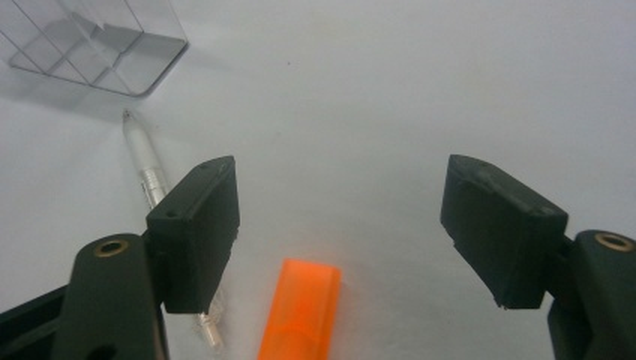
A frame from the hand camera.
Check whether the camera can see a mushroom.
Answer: no
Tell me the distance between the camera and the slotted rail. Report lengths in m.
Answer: I don't see a slotted rail.
